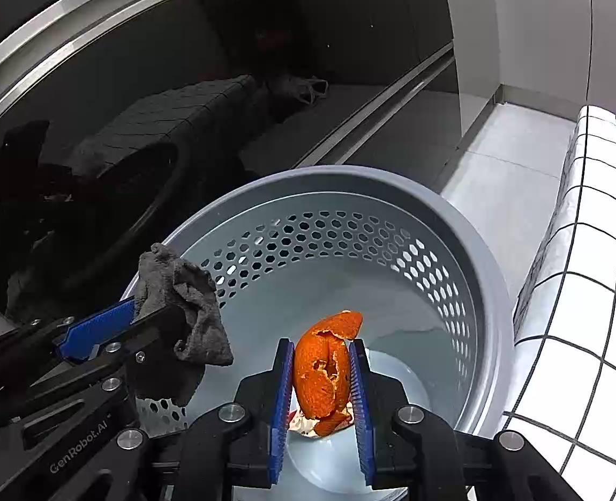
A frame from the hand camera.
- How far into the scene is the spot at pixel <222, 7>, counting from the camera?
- 9.7 inches
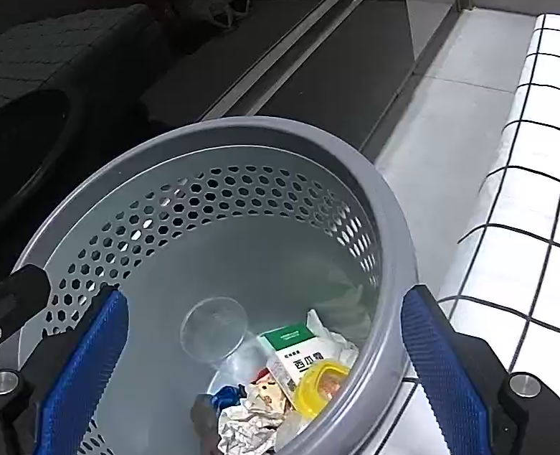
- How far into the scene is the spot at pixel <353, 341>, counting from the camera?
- 16.7 inches
